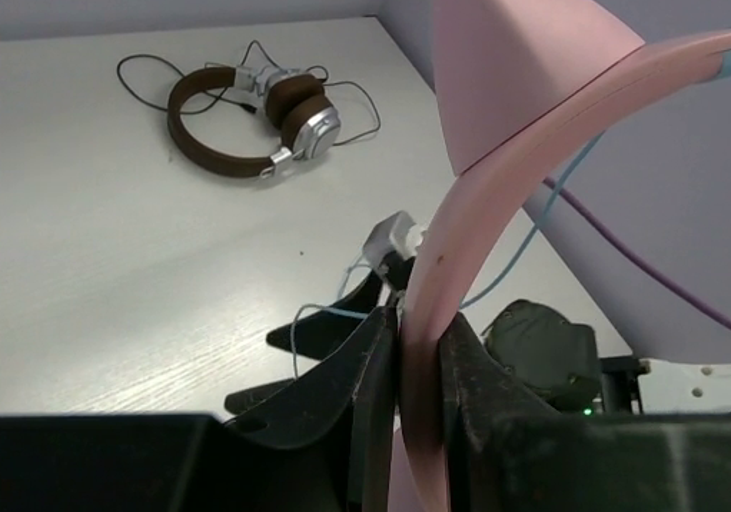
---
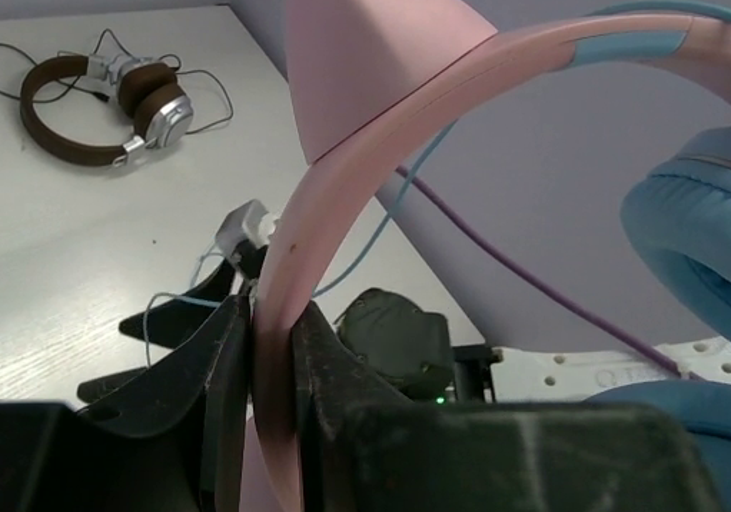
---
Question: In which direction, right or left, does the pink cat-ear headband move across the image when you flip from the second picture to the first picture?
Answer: right

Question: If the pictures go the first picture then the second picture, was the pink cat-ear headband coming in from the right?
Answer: yes

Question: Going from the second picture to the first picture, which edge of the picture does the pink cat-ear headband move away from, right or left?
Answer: left

